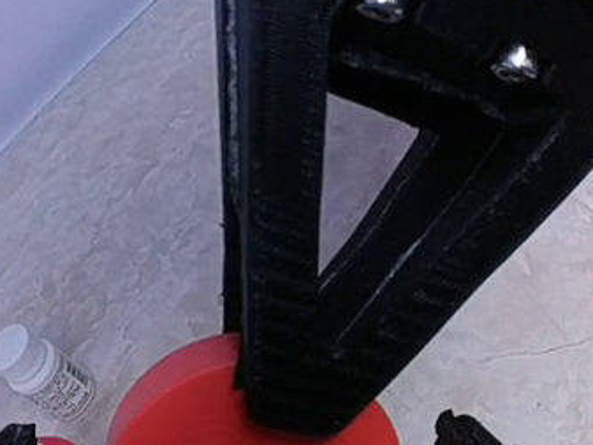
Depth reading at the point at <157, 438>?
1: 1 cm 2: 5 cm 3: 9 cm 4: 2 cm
3
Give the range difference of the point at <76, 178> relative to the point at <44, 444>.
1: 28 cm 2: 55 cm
1
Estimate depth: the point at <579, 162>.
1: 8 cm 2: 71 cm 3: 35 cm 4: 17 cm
1
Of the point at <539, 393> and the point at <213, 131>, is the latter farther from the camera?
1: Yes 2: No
1
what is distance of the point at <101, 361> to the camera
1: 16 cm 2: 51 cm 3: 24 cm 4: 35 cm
4
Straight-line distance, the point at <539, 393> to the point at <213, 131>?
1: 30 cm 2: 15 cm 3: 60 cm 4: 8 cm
1
